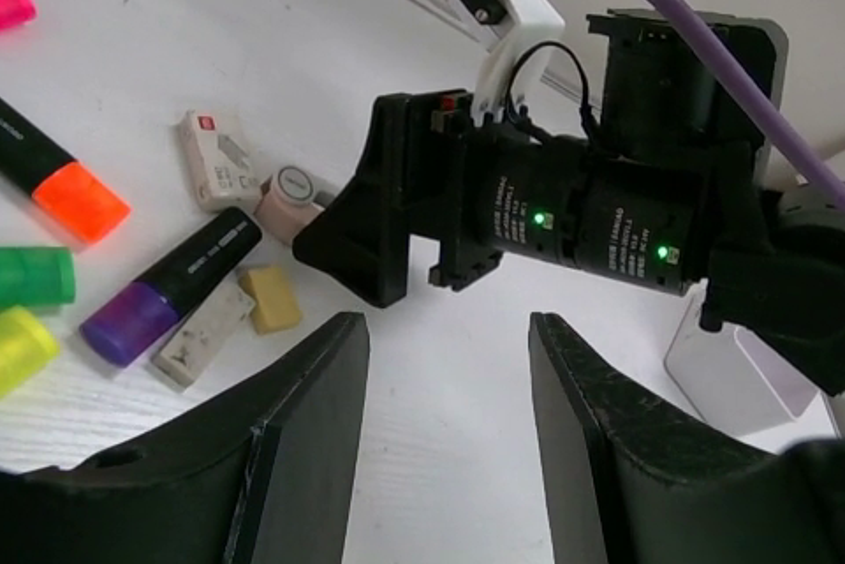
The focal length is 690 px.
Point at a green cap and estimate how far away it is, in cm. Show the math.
Location: (23, 275)
Edges: (29, 247), (31, 305)
Span in the image = sqrt((31 - 29)^2 + (305 - 247)^2) = 58 px
Physical span ≈ 2.4 cm
Depth = focal length * physical span / span in the image = 690 * 2.4 / 58 = 28.6 cm
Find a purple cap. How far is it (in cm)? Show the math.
Location: (138, 318)
Edges: (96, 351), (161, 296)
Span in the image = sqrt((161 - 96)^2 + (351 - 296)^2) = 85 px
Physical span ≈ 3.4 cm
Depth = focal length * physical span / span in the image = 690 * 3.4 / 85 = 27.6 cm
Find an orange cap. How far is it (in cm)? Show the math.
Location: (71, 194)
Edges: (62, 225), (98, 182)
Span in the image = sqrt((98 - 62)^2 + (225 - 182)^2) = 56 px
Physical span ≈ 2.4 cm
Depth = focal length * physical span / span in the image = 690 * 2.4 / 56 = 29.6 cm
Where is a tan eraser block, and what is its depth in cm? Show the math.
Location: (266, 282)
Edges: (262, 269), (280, 330)
Span in the image = sqrt((280 - 262)^2 + (330 - 269)^2) = 64 px
Physical span ≈ 3.3 cm
Depth = focal length * physical span / span in the image = 690 * 3.3 / 64 = 35.6 cm
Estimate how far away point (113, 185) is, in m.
0.34
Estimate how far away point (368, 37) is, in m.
0.53
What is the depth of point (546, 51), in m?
0.33
